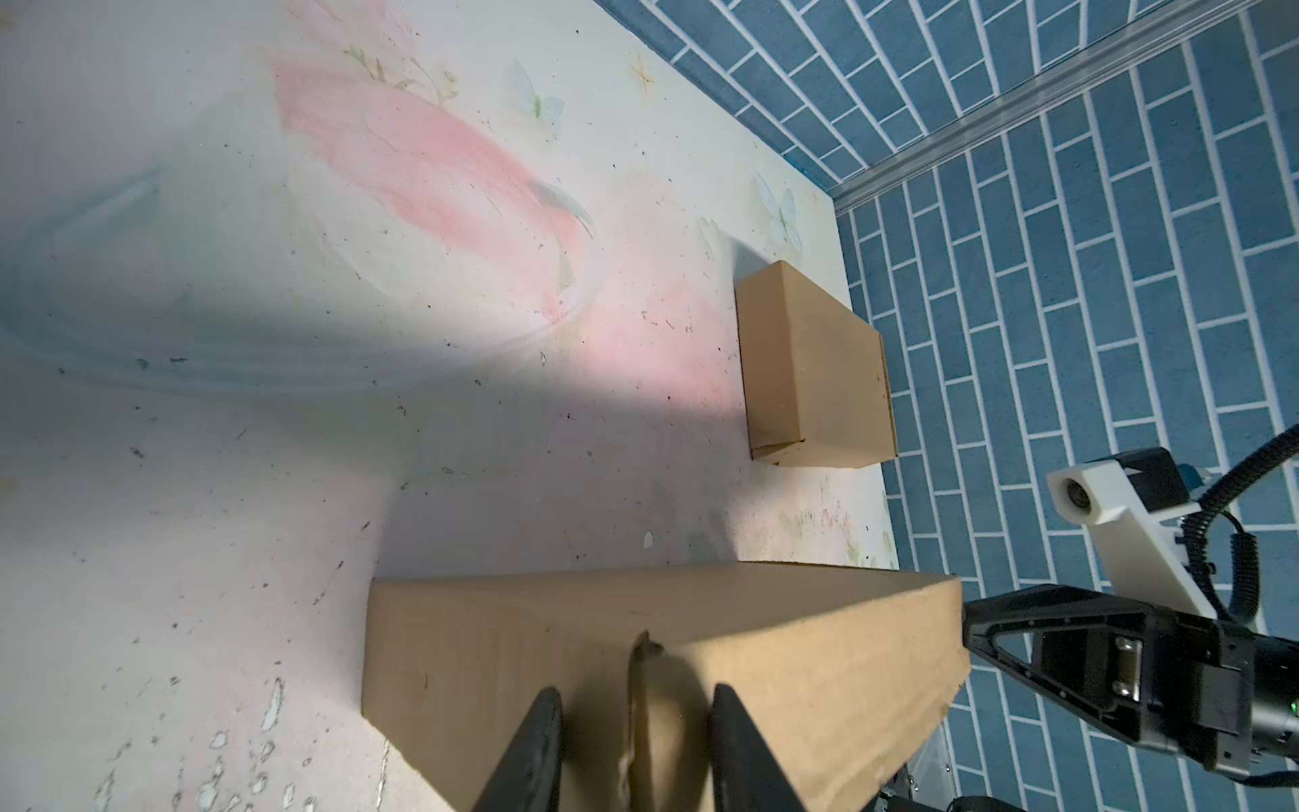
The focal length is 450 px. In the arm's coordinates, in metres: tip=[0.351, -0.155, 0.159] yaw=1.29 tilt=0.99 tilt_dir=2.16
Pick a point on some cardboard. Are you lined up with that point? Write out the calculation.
Cardboard: pixel (836, 649)
Going straight down, the gripper lands at: (627, 708)
Gap right in the image ~ 0.080 m
Gap up in the image ~ 0.001 m
Image right, in the arm's axes = (cos(yaw), sin(yaw)) = (cos(1.29), sin(1.29)) = (0.277, 0.961)
Image up, in the arm's axes = (-sin(yaw), cos(yaw)) = (-0.961, 0.277)
Move = gap right * image right + gap up * image up = 0.080 * (0.277, 0.961) + 0.001 * (-0.961, 0.277) = (0.021, 0.077) m
Target = tip + move = (0.351, -0.155) + (0.021, 0.077) = (0.372, -0.078) m
Length of the move = sqrt(0.021**2 + 0.077**2) = 0.080 m
Lined up (within 0.02 m)? 0.080 >= 0.02, so no
